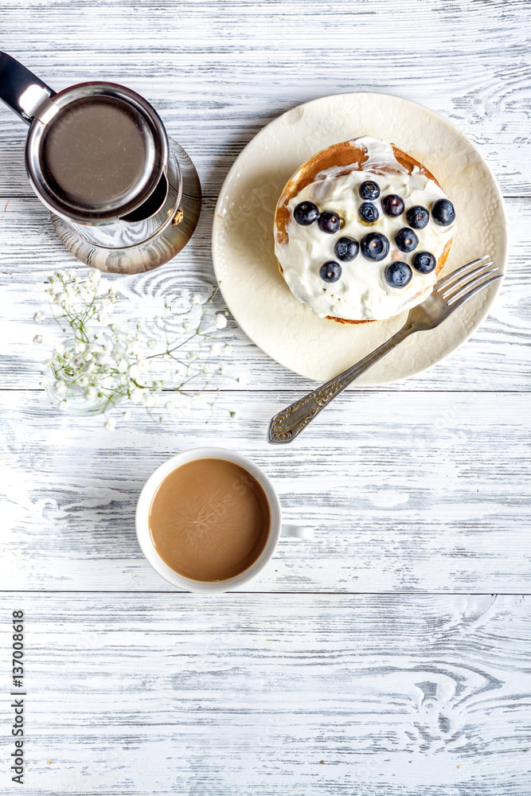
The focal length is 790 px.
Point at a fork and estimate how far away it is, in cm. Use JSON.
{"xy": [414, 323], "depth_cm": 53.1}
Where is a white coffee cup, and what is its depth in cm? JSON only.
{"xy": [253, 567], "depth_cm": 52.1}
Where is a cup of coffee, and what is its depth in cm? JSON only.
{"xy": [209, 520], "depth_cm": 53.3}
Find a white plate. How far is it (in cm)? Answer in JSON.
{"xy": [257, 249], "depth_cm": 53.7}
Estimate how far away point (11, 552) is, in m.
0.562
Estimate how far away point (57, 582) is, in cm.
56.3
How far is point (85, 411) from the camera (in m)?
0.551
